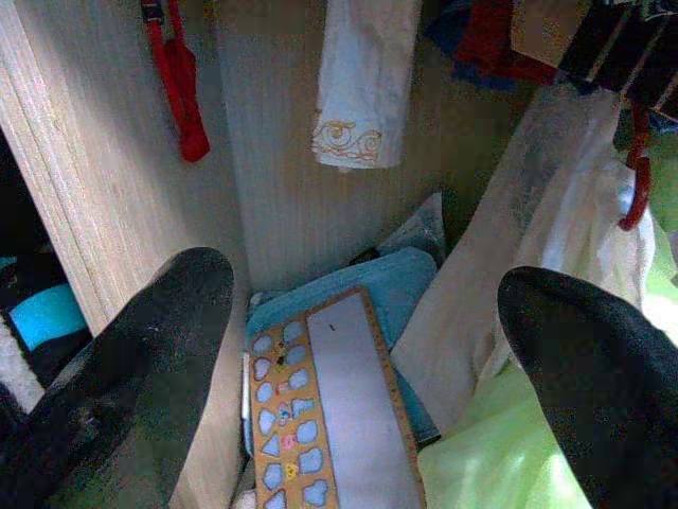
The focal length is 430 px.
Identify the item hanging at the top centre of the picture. It is a piece of white cloth with gold swirl embroidery near its lower edge.
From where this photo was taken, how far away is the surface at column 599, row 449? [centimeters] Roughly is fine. 7 cm
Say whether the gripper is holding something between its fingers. No, nothing is held.
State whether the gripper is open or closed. The gripper is open, with its two dark fingers spread wide apart.
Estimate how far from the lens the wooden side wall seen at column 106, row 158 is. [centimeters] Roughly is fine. 27 cm
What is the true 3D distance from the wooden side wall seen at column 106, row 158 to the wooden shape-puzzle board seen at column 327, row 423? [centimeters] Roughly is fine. 43 cm
